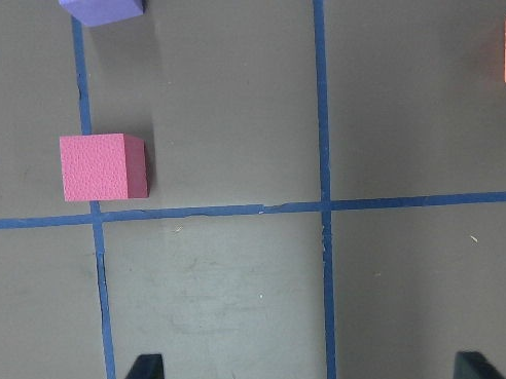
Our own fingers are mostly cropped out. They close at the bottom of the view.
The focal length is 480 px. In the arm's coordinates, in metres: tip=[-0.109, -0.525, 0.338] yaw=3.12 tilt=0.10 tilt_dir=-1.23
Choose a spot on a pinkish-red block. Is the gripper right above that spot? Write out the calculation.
Pinkish-red block: pixel (104, 166)
Where the gripper would land: (304, 244)
Error right in the picture ≈ -0.182 m
Error up in the picture ≈ 0.080 m
Picture right, in the arm's axes = (cos(yaw), sin(yaw)) = (cos(3.12), sin(3.12)) = (-1.000, 0.022)
Picture up, in the arm's axes = (-sin(yaw), cos(yaw)) = (-0.022, -1.000)
Move = error right × picture right + error up × picture up = -0.182 × (-1.000, 0.022) + 0.080 × (-0.022, -1.000) = (0.180, -0.084) m
Target = tip + move = (-0.109, -0.525) + (0.180, -0.084) = (0.071, -0.609) m
Distance to move = √(0.180² + (-0.084)²) = 0.199 m
Lined up (within 0.02 m)? 0.199 ≥ 0.02, so no
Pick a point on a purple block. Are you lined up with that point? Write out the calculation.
Purple block: pixel (91, 17)
Where the gripper would land: (304, 244)
Error right in the picture ≈ -0.202 m
Error up in the picture ≈ 0.224 m
Picture right, in the arm's axes = (cos(yaw), sin(yaw)) = (cos(3.12), sin(3.12)) = (-1.000, 0.022)
Picture up, in the arm's axes = (-sin(yaw), cos(yaw)) = (-0.022, -1.000)
Move = error right × picture right + error up × picture up = -0.202 × (-1.000, 0.022) + 0.224 × (-0.022, -1.000) = (0.197, -0.228) m
Target = tip + move = (-0.109, -0.525) + (0.197, -0.228) = (0.088, -0.753) m
Distance to move = √(0.197² + (-0.228)²) = 0.301 m
Lined up (within 0.02 m)? 0.301 ≥ 0.02, so no
